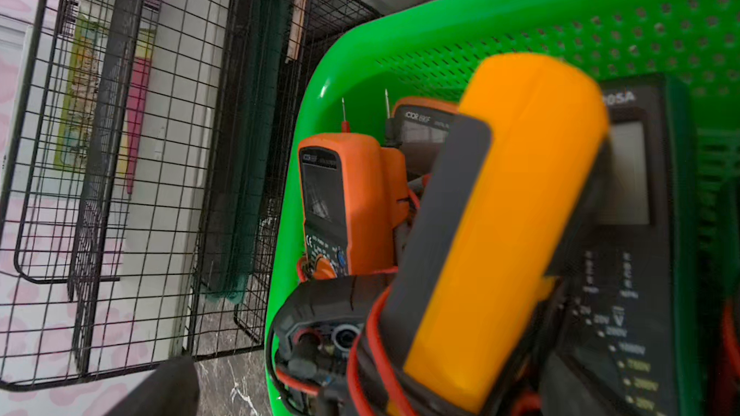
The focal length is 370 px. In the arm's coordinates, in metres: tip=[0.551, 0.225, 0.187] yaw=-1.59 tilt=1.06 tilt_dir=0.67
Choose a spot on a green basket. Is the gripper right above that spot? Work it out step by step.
Green basket: pixel (675, 0)
Spot straight below the gripper: (369, 378)
Error right in the image: about 0.068 m
Error up in the image: about 0.109 m
Image right, in the arm's axes = (cos(yaw), sin(yaw)) = (cos(-1.59), sin(-1.59)) = (-0.019, -1.000)
Image up, in the arm's axes = (-sin(yaw), cos(yaw)) = (1.000, -0.019)
Move = error right * image right + error up * image up = 0.068 * (-0.019, -1.000) + 0.109 * (1.000, -0.019) = (0.108, -0.070) m
New position = tip + move = (0.551, 0.225) + (0.108, -0.070) = (0.659, 0.155) m
Length of the move = sqrt(0.108^2 + (-0.070)^2) = 0.129 m
Lined up (within 0.02 m)? 0.129 >= 0.02, so no
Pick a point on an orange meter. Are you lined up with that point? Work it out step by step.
Orange meter: pixel (352, 173)
Spot straight below the gripper: (369, 378)
Error right in the image: about -0.068 m
Error up in the image: about 0.074 m
Image right, in the arm's axes = (cos(yaw), sin(yaw)) = (cos(-1.59), sin(-1.59)) = (-0.019, -1.000)
Image up, in the arm's axes = (-sin(yaw), cos(yaw)) = (1.000, -0.019)
Move = error right * image right + error up * image up = -0.068 * (-0.019, -1.000) + 0.074 * (1.000, -0.019) = (0.075, 0.067) m
New position = tip + move = (0.551, 0.225) + (0.075, 0.067) = (0.626, 0.292) m
Length of the move = sqrt(0.075^2 + 0.067^2) = 0.101 m
Lined up (within 0.02 m)? 0.101 >= 0.02, so no
